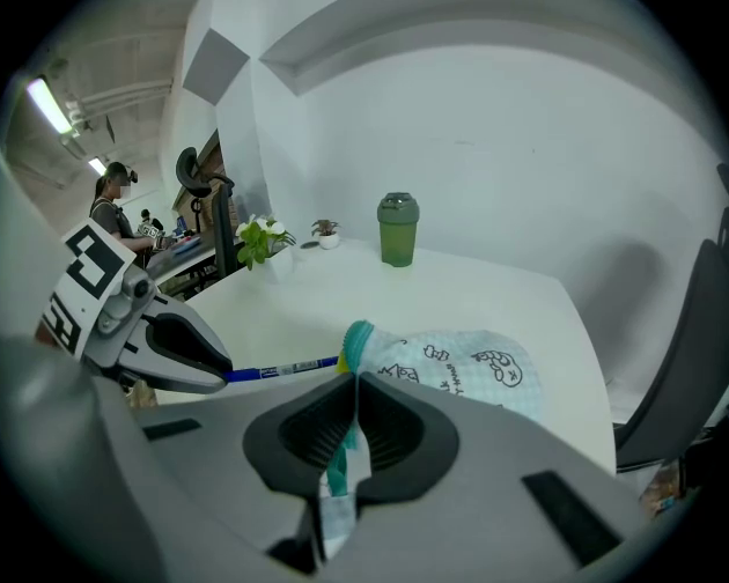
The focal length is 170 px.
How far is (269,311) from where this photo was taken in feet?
0.94

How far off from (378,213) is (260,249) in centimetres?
24.1

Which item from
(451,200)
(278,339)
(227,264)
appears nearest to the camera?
(278,339)

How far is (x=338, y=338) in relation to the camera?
0.769 ft

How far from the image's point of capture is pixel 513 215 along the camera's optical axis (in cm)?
35.5

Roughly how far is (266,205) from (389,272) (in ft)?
1.78

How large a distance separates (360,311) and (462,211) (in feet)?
1.33

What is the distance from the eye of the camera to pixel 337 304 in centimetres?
29.5

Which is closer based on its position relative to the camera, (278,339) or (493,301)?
(278,339)

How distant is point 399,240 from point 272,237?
0.834 feet

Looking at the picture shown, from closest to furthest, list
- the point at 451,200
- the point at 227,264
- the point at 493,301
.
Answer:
the point at 493,301 → the point at 451,200 → the point at 227,264

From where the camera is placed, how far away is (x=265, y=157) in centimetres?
46.5

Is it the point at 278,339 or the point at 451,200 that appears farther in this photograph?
the point at 451,200

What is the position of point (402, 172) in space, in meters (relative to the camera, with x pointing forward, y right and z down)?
(0.452, 0.112, -0.350)

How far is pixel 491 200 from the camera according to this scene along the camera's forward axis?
0.37 metres

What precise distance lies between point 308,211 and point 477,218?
24.94 inches

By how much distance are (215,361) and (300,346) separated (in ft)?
0.35

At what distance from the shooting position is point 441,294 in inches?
11.69

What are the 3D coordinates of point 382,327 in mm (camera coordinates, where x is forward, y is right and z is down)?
(245, 25, 52)

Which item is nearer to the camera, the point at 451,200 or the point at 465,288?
the point at 465,288

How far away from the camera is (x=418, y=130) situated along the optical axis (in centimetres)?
36.1

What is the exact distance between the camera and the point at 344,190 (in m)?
0.58

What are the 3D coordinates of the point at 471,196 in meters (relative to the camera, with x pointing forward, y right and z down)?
(0.390, 0.286, -0.253)
